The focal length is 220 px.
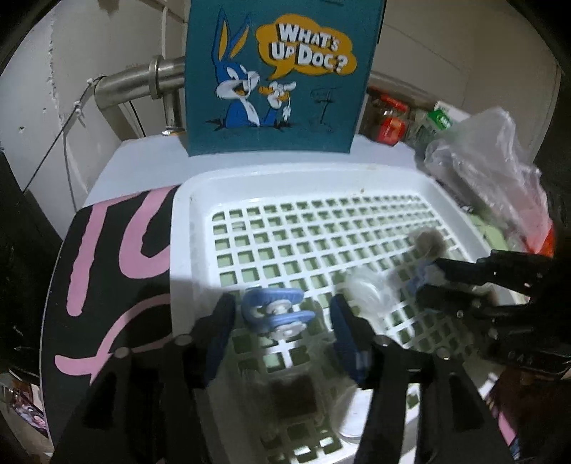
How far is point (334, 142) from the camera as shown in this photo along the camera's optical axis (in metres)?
0.329

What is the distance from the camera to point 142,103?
0.376m

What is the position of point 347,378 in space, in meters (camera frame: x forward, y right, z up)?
(0.103, 0.037, -0.078)

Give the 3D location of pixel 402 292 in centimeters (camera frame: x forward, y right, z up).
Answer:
(16.0, 10.0, -4.2)

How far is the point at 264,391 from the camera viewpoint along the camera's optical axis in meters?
0.100

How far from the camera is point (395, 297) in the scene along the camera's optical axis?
0.512ft

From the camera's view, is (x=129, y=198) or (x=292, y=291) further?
(x=129, y=198)

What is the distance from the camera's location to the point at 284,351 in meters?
0.123

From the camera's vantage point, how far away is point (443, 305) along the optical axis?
0.122 meters

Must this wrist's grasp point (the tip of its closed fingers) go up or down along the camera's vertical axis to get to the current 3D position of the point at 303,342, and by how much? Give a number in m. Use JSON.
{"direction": "down", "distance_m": 0.029}

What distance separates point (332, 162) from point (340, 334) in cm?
27.9

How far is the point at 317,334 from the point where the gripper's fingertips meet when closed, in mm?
34

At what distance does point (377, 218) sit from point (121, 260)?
0.831ft

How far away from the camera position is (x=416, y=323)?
14.2 centimetres

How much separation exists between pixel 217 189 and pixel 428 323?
21.7 centimetres

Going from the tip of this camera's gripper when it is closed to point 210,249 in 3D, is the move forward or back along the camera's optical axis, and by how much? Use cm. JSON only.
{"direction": "forward", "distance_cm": 3.5}

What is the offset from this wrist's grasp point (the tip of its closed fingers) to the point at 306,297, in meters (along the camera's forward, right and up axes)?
(0.019, 0.017, -0.005)

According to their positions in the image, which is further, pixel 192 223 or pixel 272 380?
pixel 192 223

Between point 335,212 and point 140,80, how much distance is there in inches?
14.44

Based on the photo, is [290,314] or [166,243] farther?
[166,243]

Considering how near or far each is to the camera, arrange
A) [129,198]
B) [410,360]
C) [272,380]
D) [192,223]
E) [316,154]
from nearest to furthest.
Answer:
[410,360] < [272,380] < [192,223] < [129,198] < [316,154]

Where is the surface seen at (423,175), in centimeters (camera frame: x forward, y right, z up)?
(25.8, 20.3, 9.5)

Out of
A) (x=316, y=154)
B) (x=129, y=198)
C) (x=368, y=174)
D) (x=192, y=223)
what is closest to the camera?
(x=192, y=223)

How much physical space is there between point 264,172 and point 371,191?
13.1cm

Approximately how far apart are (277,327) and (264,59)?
1.009 feet

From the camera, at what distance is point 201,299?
0.414 feet

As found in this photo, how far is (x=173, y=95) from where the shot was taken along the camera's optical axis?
0.283 m
